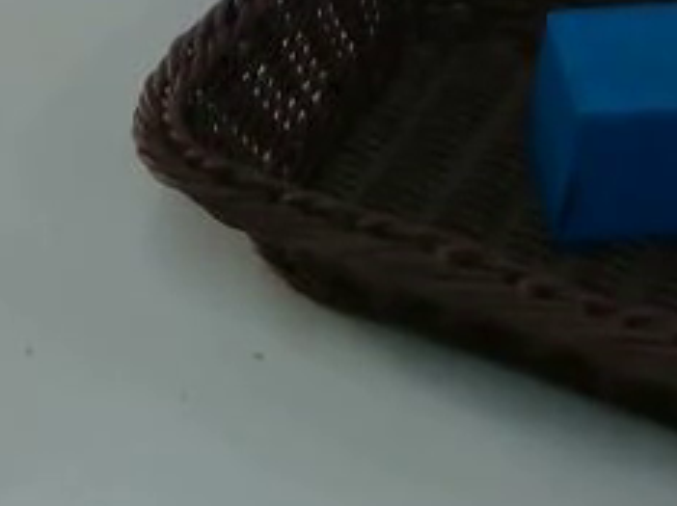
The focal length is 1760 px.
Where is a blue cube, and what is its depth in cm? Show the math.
Position in the image: (643, 96)
Opposite edges: (633, 7), (647, 238)
Span in pixels = √((647 − 633)² + (238 − 7)²) = 231 px
Real span ≈ 6.9 cm
Depth = focal length × real span / span in pixels = 1760 × 6.9 / 231 = 52.6 cm
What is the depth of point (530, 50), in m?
0.61
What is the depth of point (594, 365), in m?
0.50
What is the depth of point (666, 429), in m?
0.52
